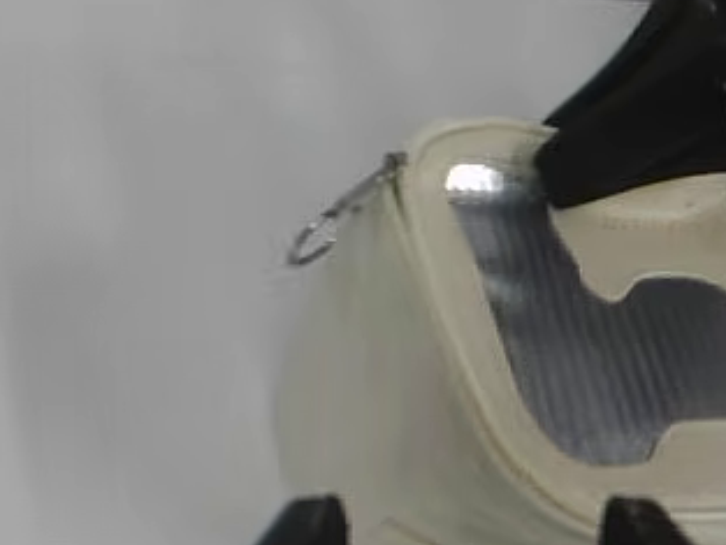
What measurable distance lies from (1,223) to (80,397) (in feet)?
0.23

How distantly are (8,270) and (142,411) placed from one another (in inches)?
2.63

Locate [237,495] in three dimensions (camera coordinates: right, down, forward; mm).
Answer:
(-38, 69, 357)

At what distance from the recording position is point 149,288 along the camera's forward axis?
395 mm

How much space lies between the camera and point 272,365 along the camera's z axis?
38.9 cm

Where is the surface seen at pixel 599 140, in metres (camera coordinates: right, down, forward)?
(0.065, -0.036, 0.309)

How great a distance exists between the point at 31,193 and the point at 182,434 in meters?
0.10

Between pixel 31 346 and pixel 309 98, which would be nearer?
pixel 31 346

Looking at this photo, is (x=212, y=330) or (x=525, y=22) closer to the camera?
(x=212, y=330)

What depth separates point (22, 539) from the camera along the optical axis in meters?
0.33

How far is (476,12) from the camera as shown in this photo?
0.54 metres

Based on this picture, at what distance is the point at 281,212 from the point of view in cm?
43.1

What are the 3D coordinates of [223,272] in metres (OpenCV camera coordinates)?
(-0.049, 0.000, 0.407)

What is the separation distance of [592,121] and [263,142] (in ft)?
0.57

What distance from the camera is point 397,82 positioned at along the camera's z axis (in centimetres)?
49.6

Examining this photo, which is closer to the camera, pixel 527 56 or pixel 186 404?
pixel 186 404

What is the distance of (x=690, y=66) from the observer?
0.981 ft

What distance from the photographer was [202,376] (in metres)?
0.38

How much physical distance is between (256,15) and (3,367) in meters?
0.20

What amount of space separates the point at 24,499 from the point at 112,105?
164 mm

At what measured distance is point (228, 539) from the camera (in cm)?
34.8
